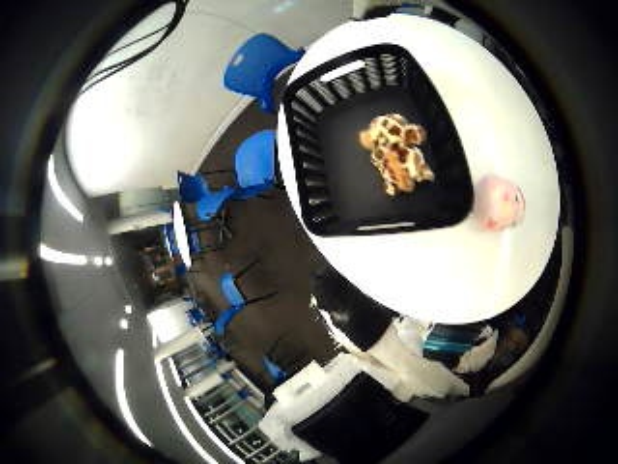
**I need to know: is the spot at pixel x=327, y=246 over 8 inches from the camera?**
Yep.

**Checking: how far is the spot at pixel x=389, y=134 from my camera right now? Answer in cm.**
20.6 centimetres.

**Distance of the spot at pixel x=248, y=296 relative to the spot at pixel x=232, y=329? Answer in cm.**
205.3 centimetres.

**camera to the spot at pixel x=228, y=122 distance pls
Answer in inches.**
74.1 inches.

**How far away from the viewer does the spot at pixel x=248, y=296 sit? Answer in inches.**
90.6 inches.

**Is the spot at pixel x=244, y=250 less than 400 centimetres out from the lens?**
Yep.

